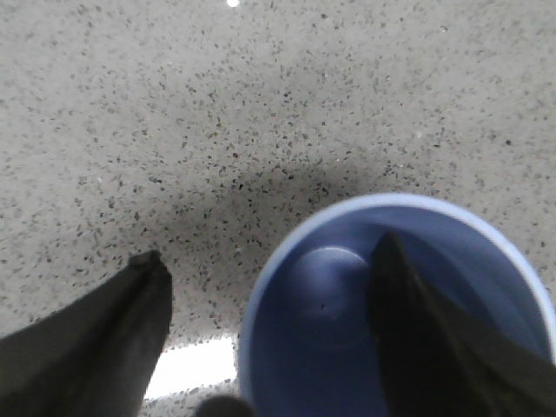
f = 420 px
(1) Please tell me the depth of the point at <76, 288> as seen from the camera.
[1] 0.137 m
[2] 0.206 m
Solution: 2
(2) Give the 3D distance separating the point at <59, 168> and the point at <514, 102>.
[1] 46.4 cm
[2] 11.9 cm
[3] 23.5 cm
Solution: 3
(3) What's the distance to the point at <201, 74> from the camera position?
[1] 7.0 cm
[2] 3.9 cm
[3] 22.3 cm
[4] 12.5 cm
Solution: 3
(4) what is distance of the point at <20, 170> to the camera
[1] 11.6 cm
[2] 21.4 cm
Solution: 2
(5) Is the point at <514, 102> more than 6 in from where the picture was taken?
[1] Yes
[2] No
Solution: 1
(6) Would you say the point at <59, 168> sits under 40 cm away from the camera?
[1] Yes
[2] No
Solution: 1
